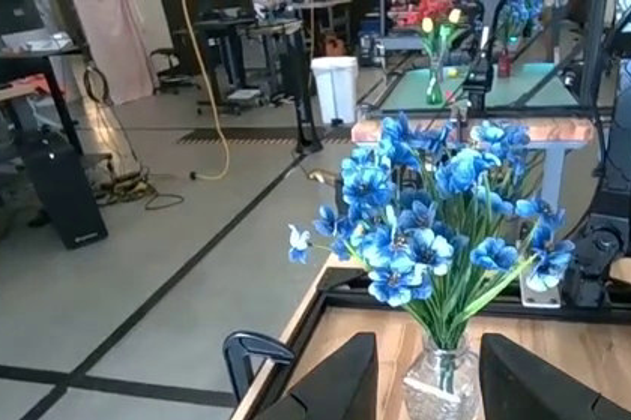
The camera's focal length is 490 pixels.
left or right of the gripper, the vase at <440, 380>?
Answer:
right
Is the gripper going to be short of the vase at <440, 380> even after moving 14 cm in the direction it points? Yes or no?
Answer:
yes
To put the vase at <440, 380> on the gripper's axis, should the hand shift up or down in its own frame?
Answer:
down
